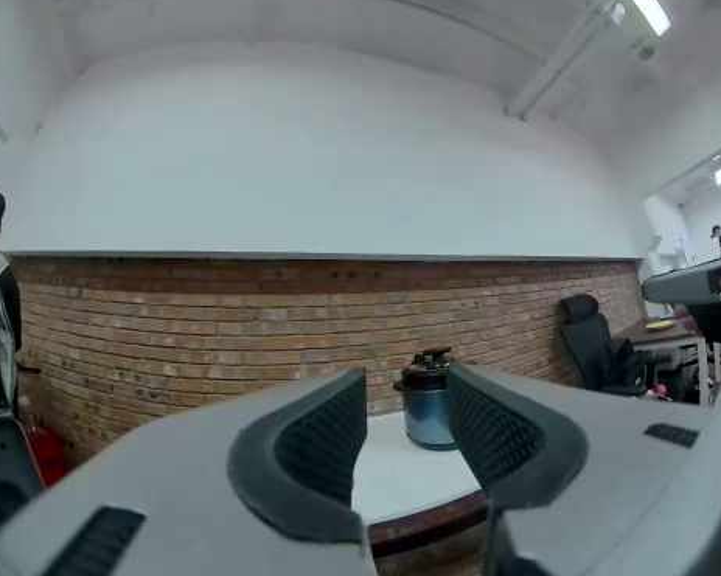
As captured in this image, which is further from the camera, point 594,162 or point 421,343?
point 594,162

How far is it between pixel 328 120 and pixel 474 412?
4.460 feet

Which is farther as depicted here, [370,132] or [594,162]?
[594,162]

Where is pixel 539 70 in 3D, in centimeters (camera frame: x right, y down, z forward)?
(123.4, -154.5, 93.0)

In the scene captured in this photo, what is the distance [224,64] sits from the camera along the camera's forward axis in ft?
3.404

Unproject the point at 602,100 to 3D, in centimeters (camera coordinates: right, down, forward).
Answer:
(236.6, -183.6, 111.2)

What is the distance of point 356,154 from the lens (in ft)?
3.406

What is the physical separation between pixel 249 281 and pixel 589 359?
71.72 inches

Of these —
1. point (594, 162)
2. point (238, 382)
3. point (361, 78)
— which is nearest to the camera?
point (238, 382)

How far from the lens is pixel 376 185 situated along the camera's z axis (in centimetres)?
101.9

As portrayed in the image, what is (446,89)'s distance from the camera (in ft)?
4.275

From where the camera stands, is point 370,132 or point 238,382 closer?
point 238,382

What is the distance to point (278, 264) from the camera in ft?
3.371

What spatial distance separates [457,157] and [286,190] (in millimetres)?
964

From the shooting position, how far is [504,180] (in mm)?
1174

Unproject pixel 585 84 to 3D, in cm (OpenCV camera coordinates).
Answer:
(198.7, -182.0, 103.2)

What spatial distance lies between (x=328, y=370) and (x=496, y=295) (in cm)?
92.2

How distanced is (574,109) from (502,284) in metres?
2.217

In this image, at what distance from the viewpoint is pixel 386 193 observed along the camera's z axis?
1019 mm

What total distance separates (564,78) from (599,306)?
1.733m

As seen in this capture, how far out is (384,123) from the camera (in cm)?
111.4

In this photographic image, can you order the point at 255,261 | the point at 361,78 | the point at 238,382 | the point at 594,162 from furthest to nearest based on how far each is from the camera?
the point at 594,162, the point at 361,78, the point at 255,261, the point at 238,382

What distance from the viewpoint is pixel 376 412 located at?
36.94 inches
